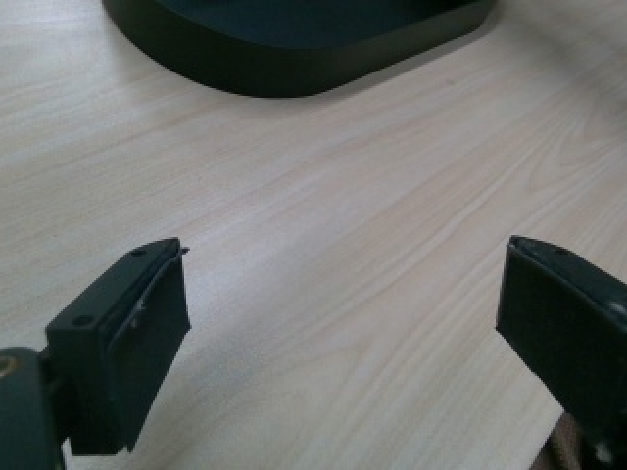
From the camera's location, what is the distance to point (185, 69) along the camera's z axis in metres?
0.19

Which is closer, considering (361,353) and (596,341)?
(596,341)

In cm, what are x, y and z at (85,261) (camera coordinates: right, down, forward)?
(-7.7, 0.9, 14.2)

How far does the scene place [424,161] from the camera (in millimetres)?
218

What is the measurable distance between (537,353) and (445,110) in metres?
0.19

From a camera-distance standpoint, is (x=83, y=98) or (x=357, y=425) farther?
(x=83, y=98)

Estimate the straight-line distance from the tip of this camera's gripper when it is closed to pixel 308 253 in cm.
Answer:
5.7

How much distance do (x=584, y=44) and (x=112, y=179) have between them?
14.94 inches

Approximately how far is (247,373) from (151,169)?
8.8 centimetres

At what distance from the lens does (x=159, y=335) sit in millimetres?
82

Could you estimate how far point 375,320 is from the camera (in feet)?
0.54

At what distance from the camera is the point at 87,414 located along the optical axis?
0.213 ft

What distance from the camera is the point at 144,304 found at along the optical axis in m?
0.07

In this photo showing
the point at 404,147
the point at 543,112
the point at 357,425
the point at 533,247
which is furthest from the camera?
the point at 543,112

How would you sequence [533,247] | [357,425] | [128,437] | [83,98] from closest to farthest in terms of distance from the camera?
[128,437], [533,247], [357,425], [83,98]

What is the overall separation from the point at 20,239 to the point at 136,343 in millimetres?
96

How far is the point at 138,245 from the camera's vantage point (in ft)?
0.49

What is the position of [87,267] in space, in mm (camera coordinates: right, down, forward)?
(-76, 11, 141)

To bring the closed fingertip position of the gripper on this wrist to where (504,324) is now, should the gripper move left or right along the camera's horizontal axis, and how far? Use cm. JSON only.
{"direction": "right", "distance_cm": 3.8}

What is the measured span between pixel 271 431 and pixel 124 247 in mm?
80

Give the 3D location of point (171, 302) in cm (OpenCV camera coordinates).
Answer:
(-3.0, 1.4, 8.8)

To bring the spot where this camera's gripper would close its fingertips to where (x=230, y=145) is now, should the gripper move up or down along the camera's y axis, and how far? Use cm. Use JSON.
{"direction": "up", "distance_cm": 4.7}

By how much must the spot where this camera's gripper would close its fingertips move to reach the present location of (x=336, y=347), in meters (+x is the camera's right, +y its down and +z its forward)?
(0.002, 0.033, 0.040)

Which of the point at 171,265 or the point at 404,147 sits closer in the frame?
the point at 171,265

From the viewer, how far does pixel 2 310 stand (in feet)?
0.42

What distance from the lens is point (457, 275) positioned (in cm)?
18.8

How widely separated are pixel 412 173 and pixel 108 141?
13.8 cm
